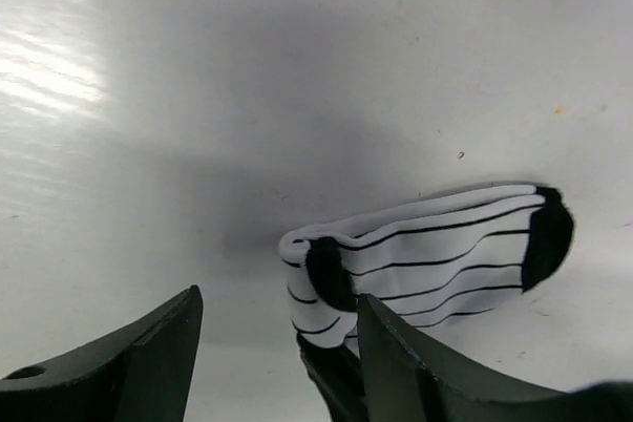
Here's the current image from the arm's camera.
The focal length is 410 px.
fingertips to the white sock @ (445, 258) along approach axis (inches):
1.7
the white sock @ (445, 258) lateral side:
right
